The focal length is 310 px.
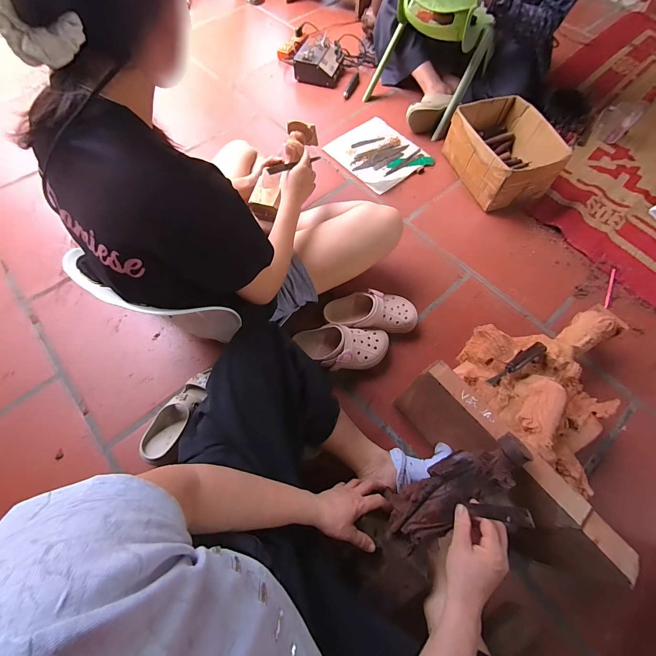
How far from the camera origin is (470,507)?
1.535 feet

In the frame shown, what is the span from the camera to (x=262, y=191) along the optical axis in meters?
0.835

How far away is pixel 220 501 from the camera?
393 mm

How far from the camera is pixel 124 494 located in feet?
0.770

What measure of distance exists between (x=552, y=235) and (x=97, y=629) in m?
1.274

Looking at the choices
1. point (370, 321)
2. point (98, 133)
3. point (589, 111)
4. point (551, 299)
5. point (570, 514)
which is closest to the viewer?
point (98, 133)

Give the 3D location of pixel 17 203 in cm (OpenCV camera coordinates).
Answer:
(-106.3, -42.8, 107.7)

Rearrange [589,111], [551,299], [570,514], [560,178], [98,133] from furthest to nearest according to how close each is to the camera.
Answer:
[589,111], [560,178], [551,299], [570,514], [98,133]

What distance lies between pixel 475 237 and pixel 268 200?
67.2 centimetres

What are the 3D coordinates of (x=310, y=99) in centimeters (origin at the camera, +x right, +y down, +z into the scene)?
(-7.6, -96.8, 132.9)

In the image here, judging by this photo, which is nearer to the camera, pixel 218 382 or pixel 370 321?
pixel 218 382

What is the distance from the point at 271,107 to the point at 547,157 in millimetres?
1054

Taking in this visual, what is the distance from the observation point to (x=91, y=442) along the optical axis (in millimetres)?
731

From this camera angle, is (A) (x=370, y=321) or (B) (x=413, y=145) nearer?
(A) (x=370, y=321)

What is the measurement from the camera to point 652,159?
1.197 meters

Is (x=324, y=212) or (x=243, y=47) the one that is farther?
(x=243, y=47)

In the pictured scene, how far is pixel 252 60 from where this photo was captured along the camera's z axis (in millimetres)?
1450

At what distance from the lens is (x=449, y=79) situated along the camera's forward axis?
1.215 metres

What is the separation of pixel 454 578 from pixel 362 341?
48.3 cm

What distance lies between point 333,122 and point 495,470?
132.8cm

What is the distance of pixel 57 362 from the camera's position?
2.665 ft

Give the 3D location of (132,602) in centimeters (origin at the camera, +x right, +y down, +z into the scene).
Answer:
(-9.3, 13.0, 14.9)

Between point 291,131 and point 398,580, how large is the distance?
1.105 metres
